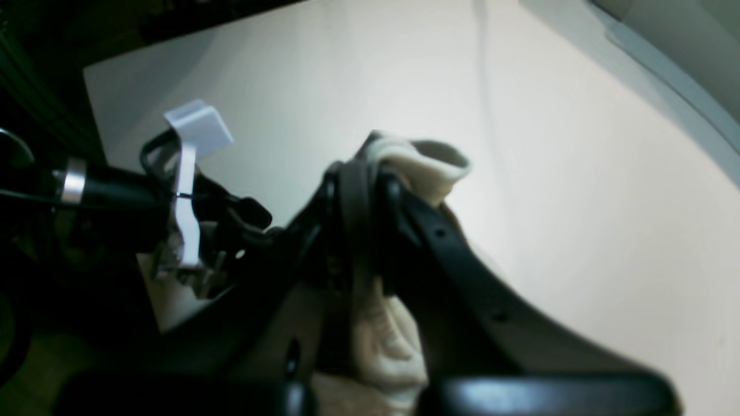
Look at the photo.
range to the point at (344,104)	0.406 metres
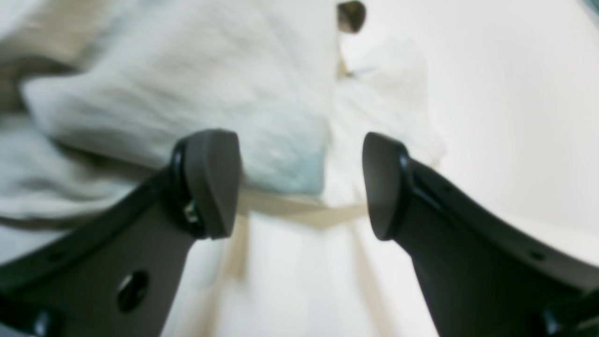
range to the point at (173,259)	0.080 metres
